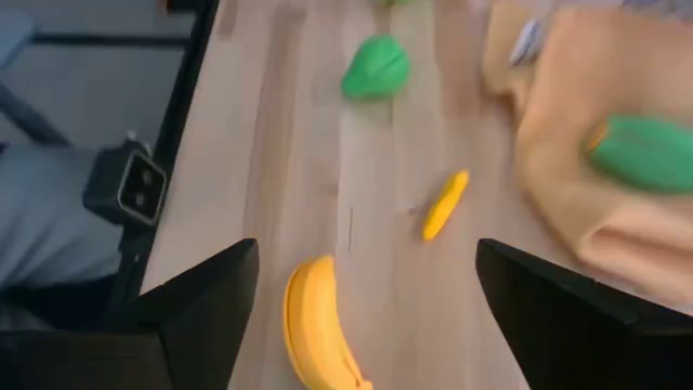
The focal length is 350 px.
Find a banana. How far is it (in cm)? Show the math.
Position in the image: (318, 338)
Edges: (285, 342), (340, 325)
Apparent span = sqrt((340 - 285)^2 + (342 - 325)^2) = 58 px
True span: about 3.5 cm
Distance = focal length * true span / apparent span = 350 * 3.5 / 58 = 21.1 cm
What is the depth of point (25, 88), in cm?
138.2
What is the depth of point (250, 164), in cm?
30.1
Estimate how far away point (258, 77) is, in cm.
34.1
